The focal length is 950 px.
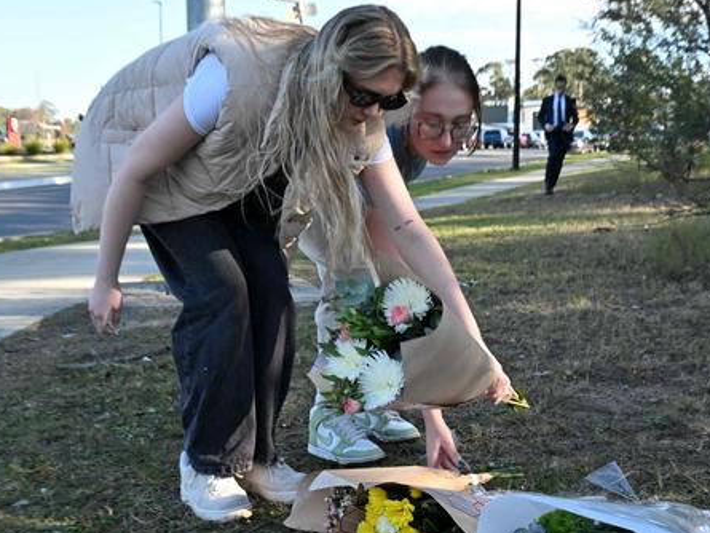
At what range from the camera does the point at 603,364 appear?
13.1 ft

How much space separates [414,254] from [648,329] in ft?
7.28

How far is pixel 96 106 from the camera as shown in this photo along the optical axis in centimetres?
280

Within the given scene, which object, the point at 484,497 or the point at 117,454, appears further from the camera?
the point at 117,454

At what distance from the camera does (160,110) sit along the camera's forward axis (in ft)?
8.57

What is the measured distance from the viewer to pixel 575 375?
3.88 metres

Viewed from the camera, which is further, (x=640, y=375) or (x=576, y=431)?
(x=640, y=375)

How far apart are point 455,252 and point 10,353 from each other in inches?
148

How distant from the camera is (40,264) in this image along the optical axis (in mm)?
7804

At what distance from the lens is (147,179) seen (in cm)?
247

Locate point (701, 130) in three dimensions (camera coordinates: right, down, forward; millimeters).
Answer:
(1993, -785, 5519)

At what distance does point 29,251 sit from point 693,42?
6.06 meters

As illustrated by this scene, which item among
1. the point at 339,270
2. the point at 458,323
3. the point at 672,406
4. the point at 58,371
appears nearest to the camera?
the point at 458,323

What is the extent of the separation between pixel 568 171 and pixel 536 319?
792 inches

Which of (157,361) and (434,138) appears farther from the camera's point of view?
(157,361)

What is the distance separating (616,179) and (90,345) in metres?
9.40

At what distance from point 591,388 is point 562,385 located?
11 cm

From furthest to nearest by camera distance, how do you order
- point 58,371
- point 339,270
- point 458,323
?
1. point 58,371
2. point 339,270
3. point 458,323

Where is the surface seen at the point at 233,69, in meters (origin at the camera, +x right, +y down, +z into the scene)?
(-0.30, -0.49, 2.35)

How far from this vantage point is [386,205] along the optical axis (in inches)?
107

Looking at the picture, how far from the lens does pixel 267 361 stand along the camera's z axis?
9.06ft

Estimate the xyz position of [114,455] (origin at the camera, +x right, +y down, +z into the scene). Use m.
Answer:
(-0.78, 0.62, 3.10)

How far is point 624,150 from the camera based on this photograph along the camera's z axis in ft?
19.9
